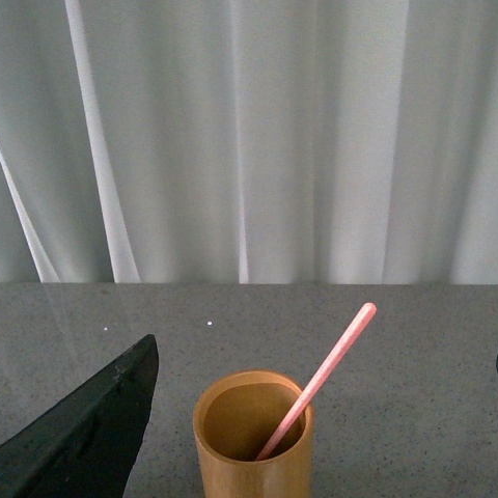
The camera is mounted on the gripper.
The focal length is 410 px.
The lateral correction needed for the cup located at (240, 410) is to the left.
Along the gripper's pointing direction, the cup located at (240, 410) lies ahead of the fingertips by 5.4 in.
